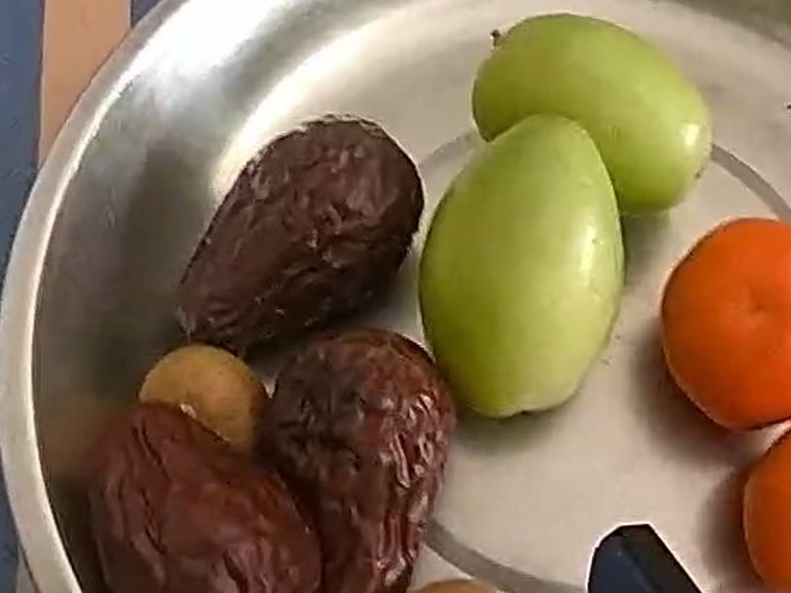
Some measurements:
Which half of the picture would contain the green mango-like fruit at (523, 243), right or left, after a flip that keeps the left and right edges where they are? right
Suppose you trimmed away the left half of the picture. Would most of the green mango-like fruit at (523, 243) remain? yes
